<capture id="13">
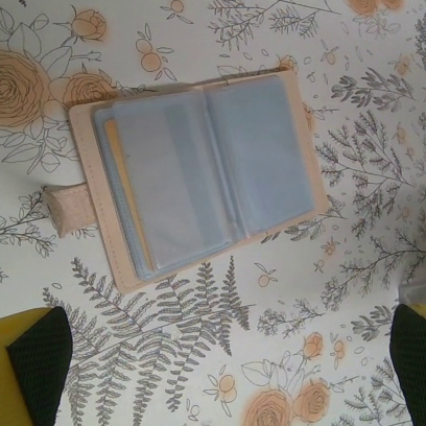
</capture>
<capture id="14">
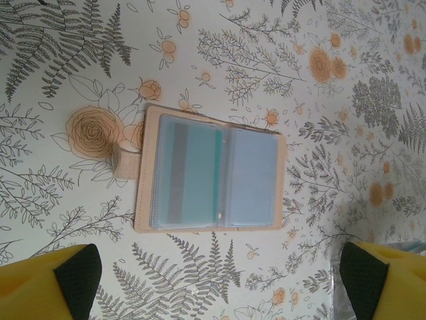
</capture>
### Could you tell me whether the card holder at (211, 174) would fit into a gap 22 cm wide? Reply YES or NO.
YES

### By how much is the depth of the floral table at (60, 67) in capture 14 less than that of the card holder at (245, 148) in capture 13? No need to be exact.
7 cm

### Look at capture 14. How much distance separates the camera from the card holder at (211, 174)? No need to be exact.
24 cm

